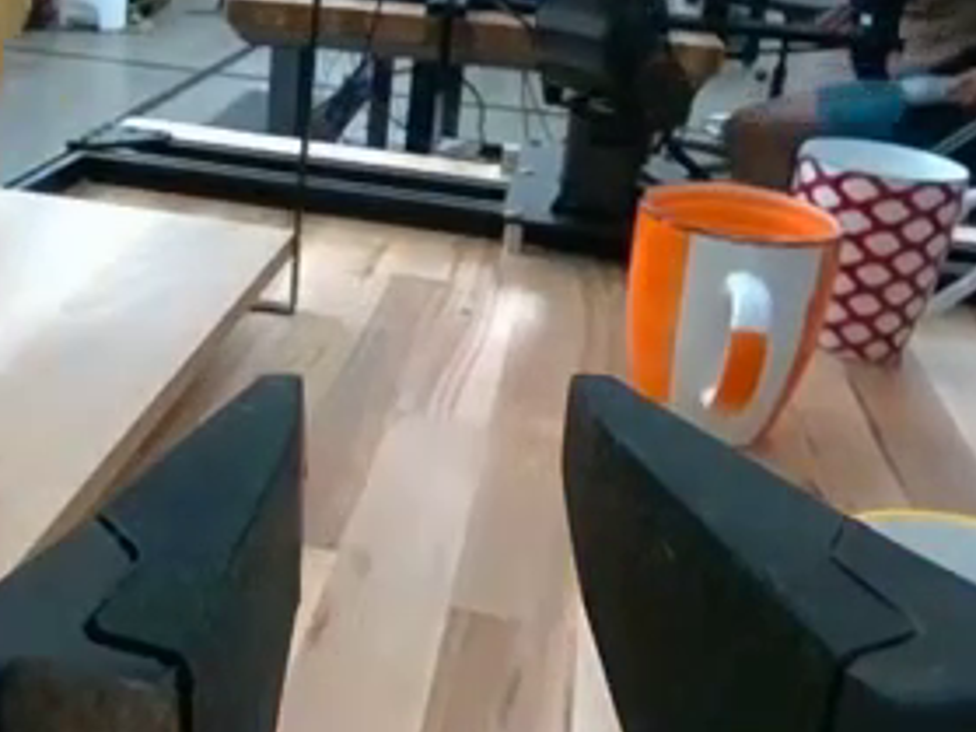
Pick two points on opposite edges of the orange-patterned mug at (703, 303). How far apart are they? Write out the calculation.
Actual size ≈ 7.9 cm
Edge pixels: (630, 284), (816, 334)
Apparent size = sqrt((816 - 630)^2 + (334 - 284)^2) = 193 px
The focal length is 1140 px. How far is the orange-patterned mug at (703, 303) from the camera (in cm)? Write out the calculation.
Distance = focal length * actual size / apparent size = 1140 * 7.9 / 193 = 46.7 cm
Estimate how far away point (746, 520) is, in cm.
7.5
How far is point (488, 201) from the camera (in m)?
0.792
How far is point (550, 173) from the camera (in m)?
0.838
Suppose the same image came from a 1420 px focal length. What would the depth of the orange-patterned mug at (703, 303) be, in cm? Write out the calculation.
Distance = focal length * actual size / apparent size = 1420 * 7.9 / 193 = 58.1 cm
